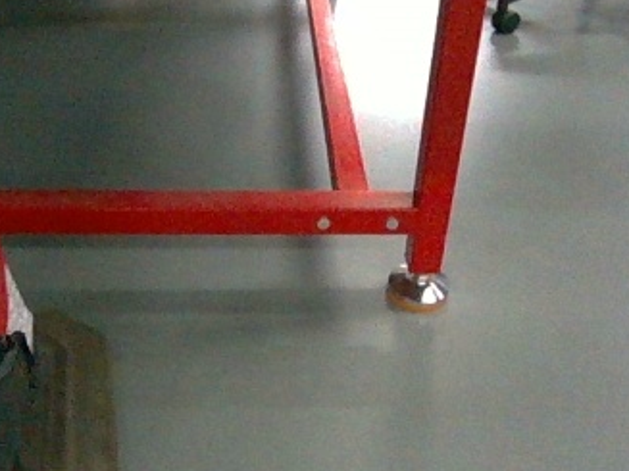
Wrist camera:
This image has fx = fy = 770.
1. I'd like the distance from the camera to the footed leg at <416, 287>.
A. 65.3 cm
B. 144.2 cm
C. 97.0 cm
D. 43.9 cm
C
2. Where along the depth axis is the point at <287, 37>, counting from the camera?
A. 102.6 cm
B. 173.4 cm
B
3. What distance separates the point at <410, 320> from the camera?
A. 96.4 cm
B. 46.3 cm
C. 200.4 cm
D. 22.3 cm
A
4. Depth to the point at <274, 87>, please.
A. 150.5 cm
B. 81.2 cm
A
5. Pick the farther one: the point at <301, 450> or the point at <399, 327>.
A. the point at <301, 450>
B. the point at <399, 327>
B
